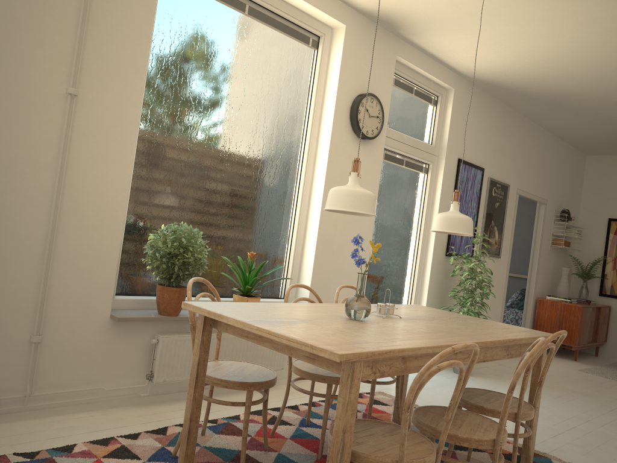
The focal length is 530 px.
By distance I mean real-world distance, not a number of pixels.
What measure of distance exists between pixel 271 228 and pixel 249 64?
117cm

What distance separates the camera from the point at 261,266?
3539 mm

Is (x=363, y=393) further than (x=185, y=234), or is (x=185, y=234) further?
(x=363, y=393)

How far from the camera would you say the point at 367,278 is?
15.5 feet

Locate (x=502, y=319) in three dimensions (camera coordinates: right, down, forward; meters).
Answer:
(2.34, 1.11, 6.44)

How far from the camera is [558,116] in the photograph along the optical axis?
6.25 meters

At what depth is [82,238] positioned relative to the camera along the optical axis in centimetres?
281

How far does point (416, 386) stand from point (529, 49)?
3.75 meters

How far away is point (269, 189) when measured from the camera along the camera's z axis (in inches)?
154

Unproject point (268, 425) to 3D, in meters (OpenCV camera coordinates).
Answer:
(-0.23, 1.12, 3.03)

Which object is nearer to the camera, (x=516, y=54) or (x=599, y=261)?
(x=516, y=54)

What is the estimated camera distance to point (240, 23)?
362 cm

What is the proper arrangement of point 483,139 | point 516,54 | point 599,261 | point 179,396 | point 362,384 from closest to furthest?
1. point 179,396
2. point 362,384
3. point 516,54
4. point 483,139
5. point 599,261

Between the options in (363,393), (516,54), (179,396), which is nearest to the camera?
(179,396)

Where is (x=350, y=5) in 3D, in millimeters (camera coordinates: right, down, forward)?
(324, -1696, 4075)

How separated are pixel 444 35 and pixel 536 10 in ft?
2.66

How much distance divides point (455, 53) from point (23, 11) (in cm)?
351

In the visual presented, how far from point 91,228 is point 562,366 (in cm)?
564

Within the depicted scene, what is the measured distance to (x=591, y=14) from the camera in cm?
372

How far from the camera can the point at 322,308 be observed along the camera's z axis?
2.65 m

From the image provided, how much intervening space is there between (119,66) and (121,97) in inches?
6.5

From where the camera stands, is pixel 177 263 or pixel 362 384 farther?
pixel 362 384

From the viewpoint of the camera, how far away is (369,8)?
4.09 metres
